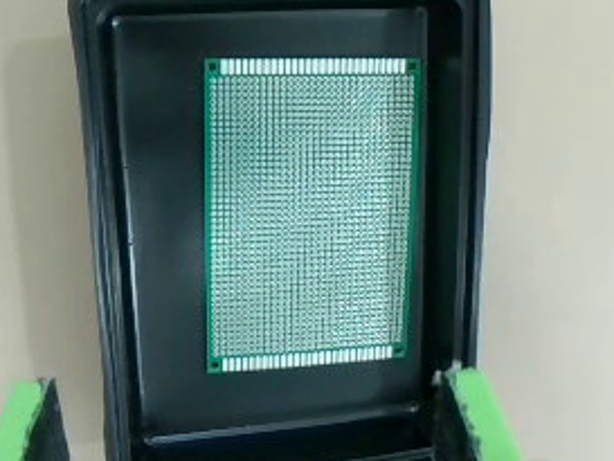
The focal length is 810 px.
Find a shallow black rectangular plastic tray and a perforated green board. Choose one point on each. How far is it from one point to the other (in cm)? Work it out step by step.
Shallow black rectangular plastic tray: at (192, 435), depth ≈ 30.6 cm
Perforated green board: at (311, 140), depth ≈ 29.1 cm
Offset in the image plane ≈ 12.4 cm
Depth offset = 30.6 - 29.1 = 1.5 cm
Straight-line distance = √(offset in the image plane² + depth offset²) = √(12.4² + 1.5²) = 12.5 cm
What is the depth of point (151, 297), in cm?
29.3
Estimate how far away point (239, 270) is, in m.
0.30
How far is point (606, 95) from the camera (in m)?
0.31
